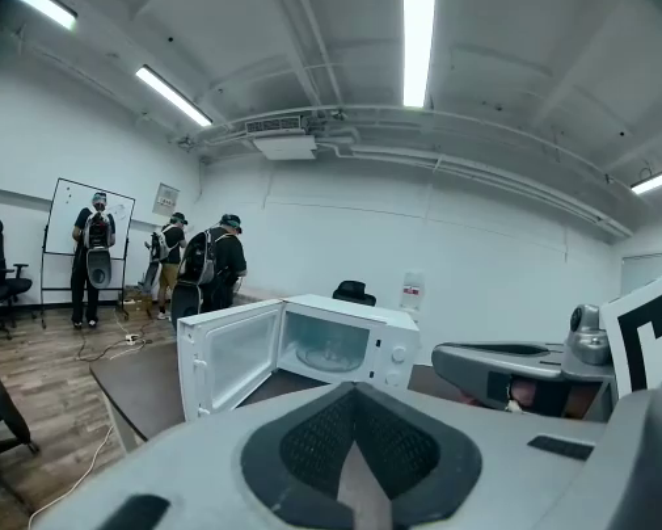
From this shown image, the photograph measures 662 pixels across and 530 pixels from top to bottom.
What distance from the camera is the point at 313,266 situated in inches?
118.62

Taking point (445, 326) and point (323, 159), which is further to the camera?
point (323, 159)

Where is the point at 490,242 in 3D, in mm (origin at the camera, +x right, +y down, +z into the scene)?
(2291, -388, 2347)

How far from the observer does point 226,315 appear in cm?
36.8

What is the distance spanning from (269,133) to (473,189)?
3.109 metres

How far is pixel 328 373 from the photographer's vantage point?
0.584 metres

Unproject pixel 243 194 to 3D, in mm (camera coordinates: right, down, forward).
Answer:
(-1662, -1340, 3580)

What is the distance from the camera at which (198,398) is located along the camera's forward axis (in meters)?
0.288

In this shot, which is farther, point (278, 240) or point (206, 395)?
point (278, 240)

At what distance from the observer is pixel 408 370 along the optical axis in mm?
478

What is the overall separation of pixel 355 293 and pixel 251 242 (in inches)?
89.75

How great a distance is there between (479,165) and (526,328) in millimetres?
2430

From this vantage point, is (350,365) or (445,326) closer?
(350,365)

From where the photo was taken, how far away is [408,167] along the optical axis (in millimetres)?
2816

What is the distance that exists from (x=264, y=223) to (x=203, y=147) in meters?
2.174

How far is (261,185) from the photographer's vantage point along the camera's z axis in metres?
3.488

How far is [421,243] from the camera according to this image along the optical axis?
262.5 cm
